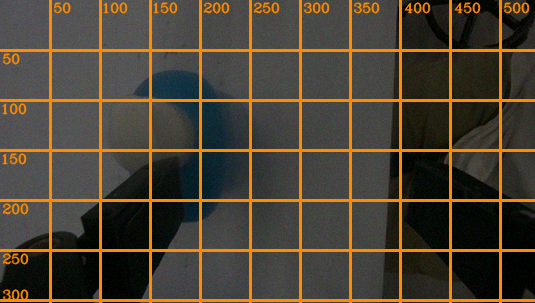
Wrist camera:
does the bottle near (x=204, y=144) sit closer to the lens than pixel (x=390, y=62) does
yes

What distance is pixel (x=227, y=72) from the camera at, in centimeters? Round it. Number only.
30

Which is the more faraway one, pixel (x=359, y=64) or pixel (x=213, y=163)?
pixel (x=359, y=64)

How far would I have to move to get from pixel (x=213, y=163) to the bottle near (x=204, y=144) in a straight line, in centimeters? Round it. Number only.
1

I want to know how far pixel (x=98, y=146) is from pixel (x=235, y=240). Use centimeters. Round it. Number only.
19

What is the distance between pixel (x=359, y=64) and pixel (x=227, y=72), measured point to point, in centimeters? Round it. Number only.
14

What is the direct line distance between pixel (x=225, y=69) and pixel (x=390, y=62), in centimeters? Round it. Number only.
18

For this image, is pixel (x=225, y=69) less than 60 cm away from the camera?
yes

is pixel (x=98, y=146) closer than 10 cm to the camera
no

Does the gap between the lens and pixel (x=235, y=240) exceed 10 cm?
yes

